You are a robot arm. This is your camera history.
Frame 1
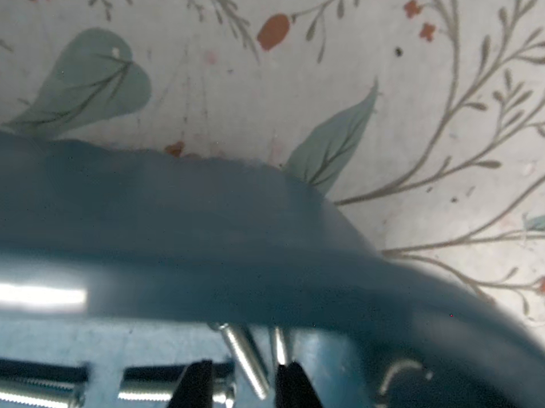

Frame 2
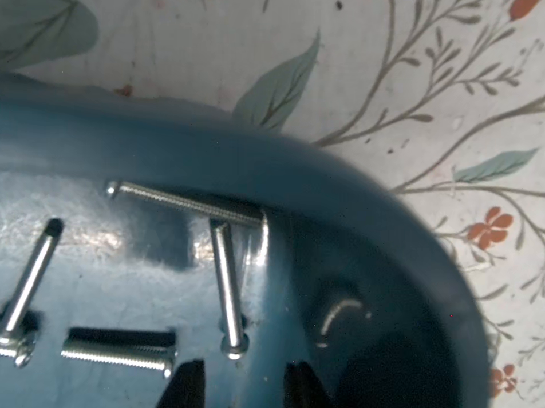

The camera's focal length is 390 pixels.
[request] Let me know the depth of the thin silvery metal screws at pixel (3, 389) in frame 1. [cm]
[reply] 10.9
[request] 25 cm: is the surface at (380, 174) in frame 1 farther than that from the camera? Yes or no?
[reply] no
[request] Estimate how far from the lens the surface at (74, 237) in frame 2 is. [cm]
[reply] 10.4
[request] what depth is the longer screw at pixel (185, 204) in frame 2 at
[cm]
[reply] 10.5
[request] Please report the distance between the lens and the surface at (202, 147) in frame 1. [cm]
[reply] 9.6
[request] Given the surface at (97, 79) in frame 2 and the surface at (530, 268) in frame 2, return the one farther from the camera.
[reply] surface at (530, 268) in frame 2
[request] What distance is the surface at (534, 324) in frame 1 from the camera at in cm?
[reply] 13.7
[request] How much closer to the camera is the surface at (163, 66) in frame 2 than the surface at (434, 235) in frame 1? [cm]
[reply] 2.3
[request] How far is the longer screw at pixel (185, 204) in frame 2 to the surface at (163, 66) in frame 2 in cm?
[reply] 3.4
